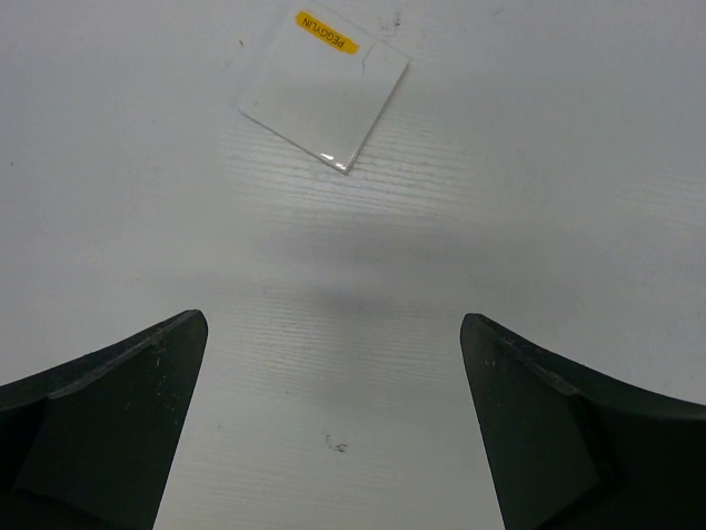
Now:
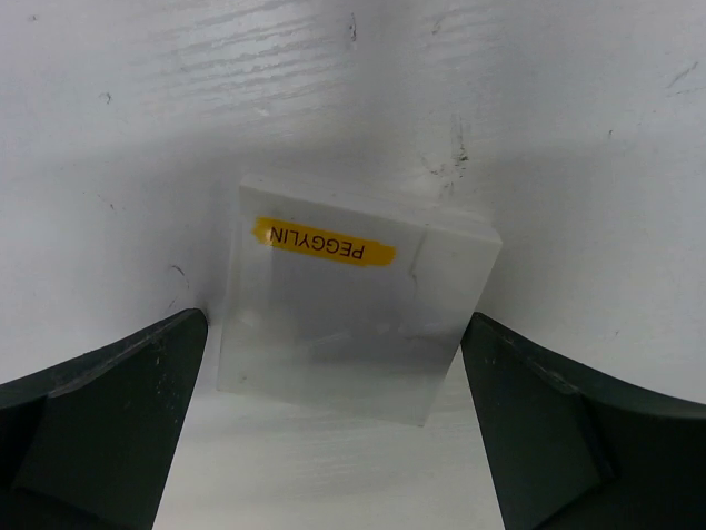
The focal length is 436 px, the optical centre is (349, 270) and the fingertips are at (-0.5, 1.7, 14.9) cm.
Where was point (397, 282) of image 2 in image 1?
[355, 66]
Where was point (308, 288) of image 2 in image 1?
[311, 56]
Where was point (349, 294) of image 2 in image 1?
[330, 66]
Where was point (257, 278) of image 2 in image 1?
[288, 45]
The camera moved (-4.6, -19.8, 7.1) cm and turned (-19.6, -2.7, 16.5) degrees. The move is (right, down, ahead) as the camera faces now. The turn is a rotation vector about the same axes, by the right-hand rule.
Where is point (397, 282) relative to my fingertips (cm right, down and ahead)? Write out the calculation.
Match in image 1: (355, 66)
Lens distortion: small
Corrected for the turn = (355, 66) rotated by (19.6, 2.7, -16.5) degrees = (281, -152)
Shift in y = -152 − 282 = -434 px
Pixels from centre = -152 − 270 = -422 px
Depth = (focal length × move down − pixels from centre × move ahead) / shift = (436 × (-19.8) − (-422) × 7.1) / (-434) = (-8632.8 − (-2996.2)) / (-434) = -5636.6 / (-434) = 13.0 cm
Right of the camera = (x − centre x) × depth / focal length = (397 − 349) × 13.0 / 436 = 1.4 cm
Down from the camera = (y − centre y) × depth / focal length = (282 − 270) × 13.0 / 436 = 0.4 cm
Offset = (right, down, depth) − fingertips = (1.4, 0.4, 13.0) − (-0.5, 1.7, 14.9) = (1.9, -1.3, -1.9) cm
Between the fingers? no
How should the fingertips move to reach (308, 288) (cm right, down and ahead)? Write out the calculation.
Match in image 1: (311, 56)
Lens distortion: small
Corrected for the turn = (311, 56) rotated by (19.6, 2.7, -16.5) degrees = (224, -147)
Shift in y = -147 − 288 = -435 px
Pixels from centre = -147 − 270 = -417 px
Depth = (focal length × move down − pixels from centre × move ahead) / shift = (436 × (-19.8) − (-417) × 7.1) / (-435) = (-8632.8 − (-2960.7)) / (-435) = -5672.1 / (-435) = 13.0 cm
Right of the camera = (x − centre x) × depth / focal length = (308 − 349) × 13.0 / 436 = -1.2 cm
Down from the camera = (y − centre y) × depth / focal length = (288 − 270) × 13.0 / 436 = 0.5 cm
Offset = (right, down, depth) − fingertips = (-1.2, 0.5, 13.0) − (-0.5, 1.7, 14.9) = (-0.7, -1.2, -1.9) cm
Between the fingers? no
